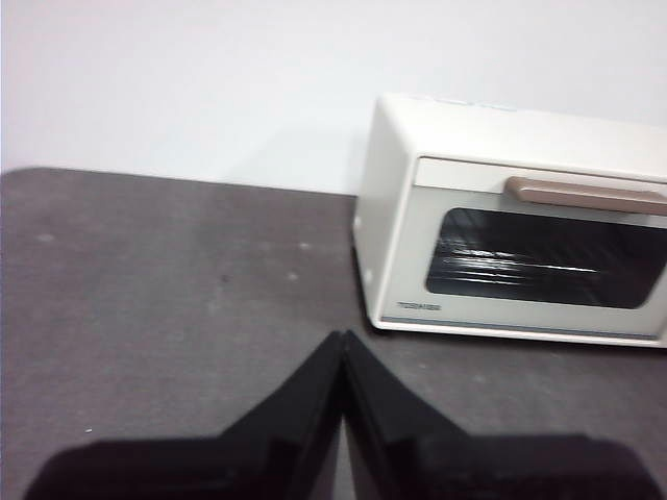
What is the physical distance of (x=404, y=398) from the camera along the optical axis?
92 millimetres

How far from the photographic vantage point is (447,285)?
439 mm

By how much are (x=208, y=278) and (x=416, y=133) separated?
0.907 ft

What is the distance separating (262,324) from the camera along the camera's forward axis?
47.0 cm

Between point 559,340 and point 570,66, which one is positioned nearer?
point 559,340

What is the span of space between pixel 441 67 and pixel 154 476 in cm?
70.9

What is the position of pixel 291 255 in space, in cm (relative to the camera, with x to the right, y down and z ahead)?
(-6.3, 0.6, 58.9)

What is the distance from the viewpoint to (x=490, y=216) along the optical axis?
0.404 m

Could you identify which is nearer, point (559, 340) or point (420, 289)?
point (420, 289)

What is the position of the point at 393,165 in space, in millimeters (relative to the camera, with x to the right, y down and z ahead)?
(46, -77, 423)

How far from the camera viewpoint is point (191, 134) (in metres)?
0.700

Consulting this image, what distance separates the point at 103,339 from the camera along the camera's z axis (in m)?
0.421

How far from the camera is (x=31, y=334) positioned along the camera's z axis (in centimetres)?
41.3

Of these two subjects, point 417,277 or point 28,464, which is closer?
point 28,464

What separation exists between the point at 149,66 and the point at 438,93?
0.408m

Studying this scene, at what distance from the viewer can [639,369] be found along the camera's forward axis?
1.627ft

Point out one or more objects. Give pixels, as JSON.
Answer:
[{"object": "oven", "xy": [516, 251]}]

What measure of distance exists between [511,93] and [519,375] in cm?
43.9
